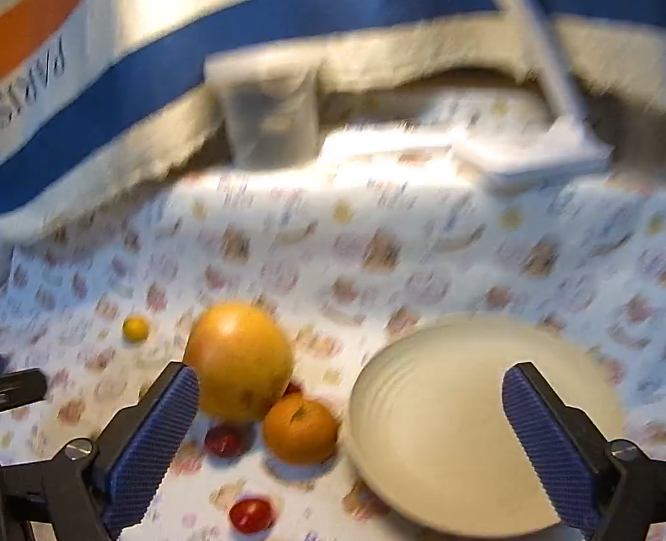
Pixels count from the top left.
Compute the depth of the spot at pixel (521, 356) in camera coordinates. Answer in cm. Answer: About 29.3cm.
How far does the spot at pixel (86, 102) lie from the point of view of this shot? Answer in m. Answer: The camera is 0.287m from the spot at pixel (86, 102).
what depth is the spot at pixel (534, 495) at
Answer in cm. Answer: Maybe 19.5cm.
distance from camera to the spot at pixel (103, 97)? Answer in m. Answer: Looks like 0.281m.
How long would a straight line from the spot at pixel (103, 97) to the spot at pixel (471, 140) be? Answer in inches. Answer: Around 12.4in.
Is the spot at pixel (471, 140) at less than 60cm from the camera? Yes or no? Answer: yes
